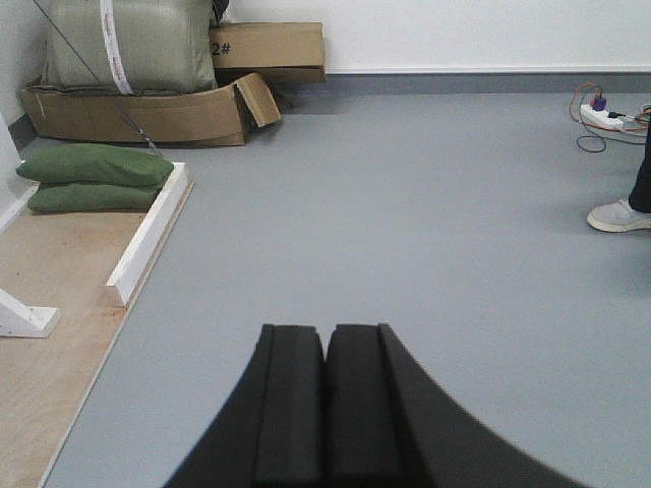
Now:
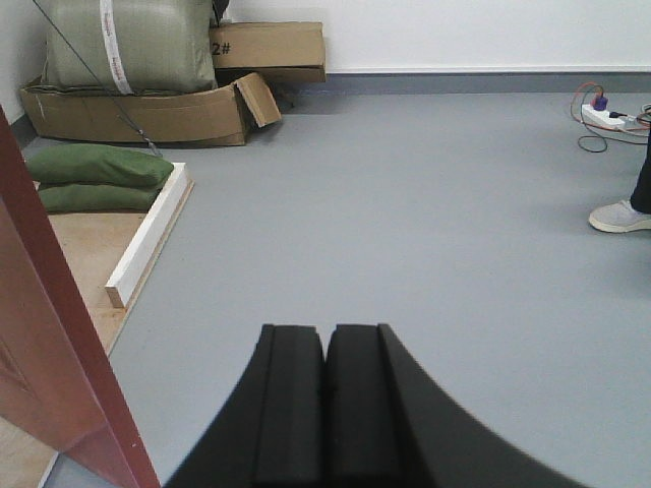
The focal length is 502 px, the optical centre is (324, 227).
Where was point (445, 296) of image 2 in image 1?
[443, 295]
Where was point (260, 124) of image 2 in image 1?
[260, 124]
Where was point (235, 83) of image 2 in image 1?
[235, 84]
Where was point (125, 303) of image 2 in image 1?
[125, 302]
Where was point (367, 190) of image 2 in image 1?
[367, 190]
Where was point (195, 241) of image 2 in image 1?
[195, 240]
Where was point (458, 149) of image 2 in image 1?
[457, 149]
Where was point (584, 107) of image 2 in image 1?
[583, 107]
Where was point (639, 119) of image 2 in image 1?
[637, 119]
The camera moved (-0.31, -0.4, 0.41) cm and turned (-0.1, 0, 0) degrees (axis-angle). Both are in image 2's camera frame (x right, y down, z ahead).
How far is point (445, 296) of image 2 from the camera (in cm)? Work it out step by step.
In image 1: (443, 295)
Lens distortion: small
Corrected for the turn = (443, 295) rotated by (0.1, 0, 0) degrees = (443, 294)
Shift in x = 443 - 445 = -2 px, too small to triangulate
Estimated depth ≈ 142.2 cm
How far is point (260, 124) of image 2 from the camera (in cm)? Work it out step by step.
In image 1: (260, 124)
Lens distortion: small
Corrected for the turn = (260, 124) rotated by (0.1, 0, 0) degrees = (260, 123)
Shift in y = 123 - 124 = -1 px, too small to triangulate
Estimated depth ≈ 211.1 cm
